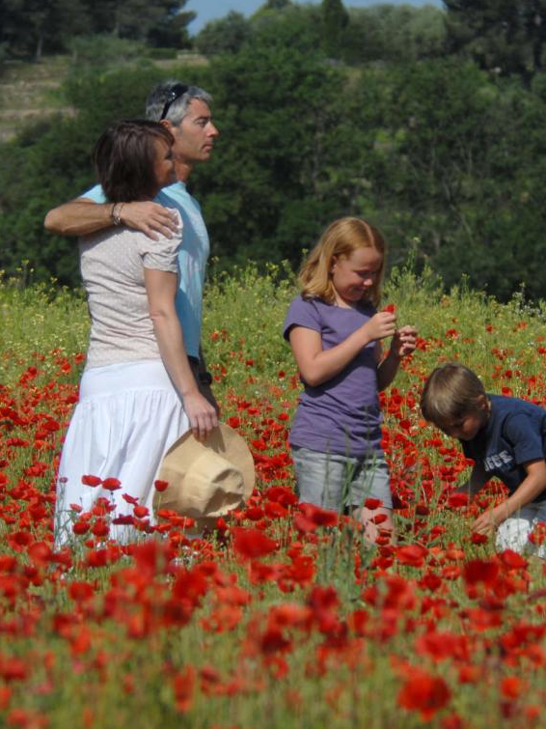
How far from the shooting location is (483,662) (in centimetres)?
496

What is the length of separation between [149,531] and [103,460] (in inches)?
55.4

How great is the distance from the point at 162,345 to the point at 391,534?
122 centimetres

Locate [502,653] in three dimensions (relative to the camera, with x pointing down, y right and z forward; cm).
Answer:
(56, 44, 524)

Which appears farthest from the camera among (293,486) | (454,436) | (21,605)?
(293,486)

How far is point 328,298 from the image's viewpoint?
9.86 meters

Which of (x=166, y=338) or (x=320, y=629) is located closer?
(x=320, y=629)

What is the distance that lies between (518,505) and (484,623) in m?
4.23

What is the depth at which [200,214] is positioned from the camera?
974 cm

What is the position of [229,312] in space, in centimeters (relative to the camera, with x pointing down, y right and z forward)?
(-48, -40, 2467)

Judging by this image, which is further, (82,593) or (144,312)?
(144,312)

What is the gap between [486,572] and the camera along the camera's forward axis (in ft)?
15.6

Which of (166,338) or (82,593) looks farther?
(166,338)

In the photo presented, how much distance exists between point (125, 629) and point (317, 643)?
3.95 ft

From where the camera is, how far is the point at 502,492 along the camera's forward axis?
1147 cm

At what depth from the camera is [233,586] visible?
557 cm

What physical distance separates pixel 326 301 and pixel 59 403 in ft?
18.0

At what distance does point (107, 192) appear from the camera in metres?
8.99

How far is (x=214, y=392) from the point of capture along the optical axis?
18357mm

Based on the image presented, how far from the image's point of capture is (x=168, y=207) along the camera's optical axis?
9258mm

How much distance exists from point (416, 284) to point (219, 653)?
74.2 ft

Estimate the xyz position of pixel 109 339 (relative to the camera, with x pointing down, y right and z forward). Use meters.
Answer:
(-0.08, -0.55, 9.02)

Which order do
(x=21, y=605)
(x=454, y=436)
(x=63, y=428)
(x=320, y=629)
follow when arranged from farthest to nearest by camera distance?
(x=63, y=428)
(x=454, y=436)
(x=21, y=605)
(x=320, y=629)
